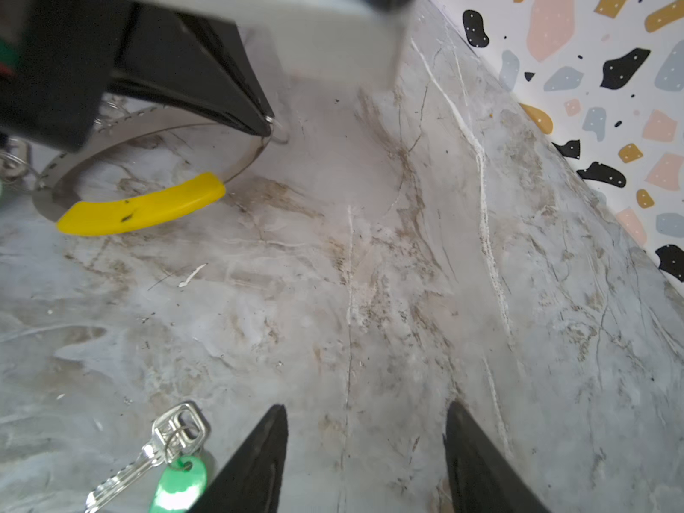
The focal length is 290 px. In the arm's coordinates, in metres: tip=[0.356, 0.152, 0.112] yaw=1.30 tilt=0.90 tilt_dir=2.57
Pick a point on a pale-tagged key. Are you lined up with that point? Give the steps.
Pale-tagged key: at (178, 435)
Where the gripper would land if it went straight down: (308, 397)
Error right in the picture ≈ -0.067 m
Error up in the picture ≈ -0.016 m
Picture right, in the arm's axes = (cos(yaw), sin(yaw)) = (cos(1.30), sin(1.30)) = (0.267, 0.964)
Picture up, in the arm's axes = (-sin(yaw), cos(yaw)) = (-0.964, 0.267)
Move = error right * picture right + error up * picture up = -0.067 * (0.267, 0.964) + (-0.016) * (-0.964, 0.267) = (-0.002, -0.069) m
Target = tip + move = (0.356, 0.152) + (-0.002, -0.069) = (0.354, 0.083) m
Distance to move = sqrt((-0.002)^2 + (-0.069)^2) = 0.069 m
Lined up (within 0.02 m)? 0.069 >= 0.02, so no
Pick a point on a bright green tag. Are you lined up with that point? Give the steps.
Bright green tag: at (183, 482)
Where the gripper would land if it went straight down: (308, 397)
Error right in the picture ≈ -0.060 m
Error up in the picture ≈ -0.034 m
Picture right, in the arm's axes = (cos(yaw), sin(yaw)) = (cos(1.30), sin(1.30)) = (0.267, 0.964)
Picture up, in the arm's axes = (-sin(yaw), cos(yaw)) = (-0.964, 0.267)
Move = error right * picture right + error up * picture up = -0.060 * (0.267, 0.964) + (-0.034) * (-0.964, 0.267) = (0.017, -0.067) m
Target = tip + move = (0.356, 0.152) + (0.017, -0.067) = (0.373, 0.085) m
Distance to move = sqrt(0.017^2 + (-0.067)^2) = 0.069 m
Lined up (within 0.02 m)? 0.069 >= 0.02, so no
